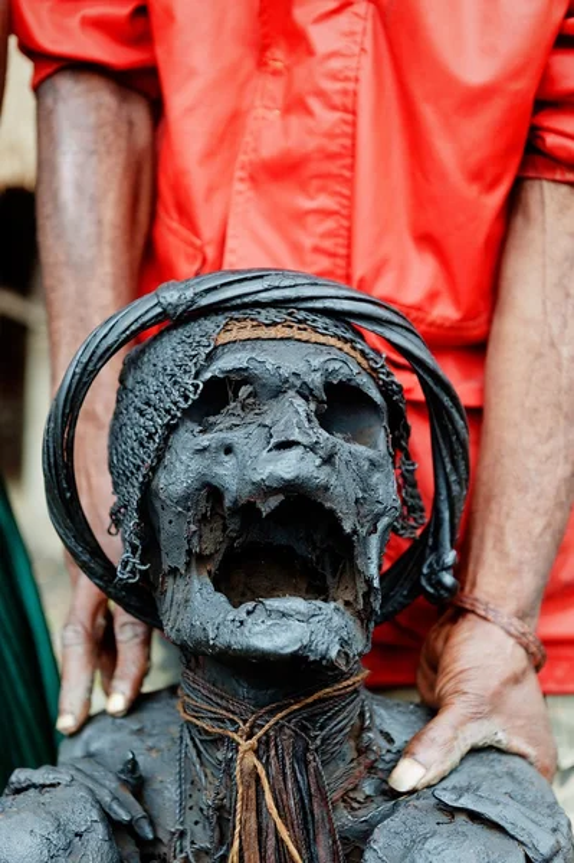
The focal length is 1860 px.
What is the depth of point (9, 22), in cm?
123.9
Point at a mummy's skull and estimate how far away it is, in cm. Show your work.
Position in the image: (272, 502)
Opposite edges: (255, 658), (292, 338)
Apparent size = sqrt((292 - 255)^2 + (658 - 338)^2) = 322 px
True size ≈ 16.8 cm
Distance = focal length * true size / apparent size = 1860 * 16.8 / 322 = 97.0 cm
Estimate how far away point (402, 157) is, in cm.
119.5
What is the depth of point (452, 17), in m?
1.15
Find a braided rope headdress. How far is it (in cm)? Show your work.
Position in the image: (183, 386)
Opposite edges: (53, 406), (465, 432)
Apparent size = sqrt((465 - 53)^2 + (432 - 406)^2) = 413 px
True size ≈ 22.5 cm
Distance = focal length * true size / apparent size = 1860 * 22.5 / 413 = 101.3 cm
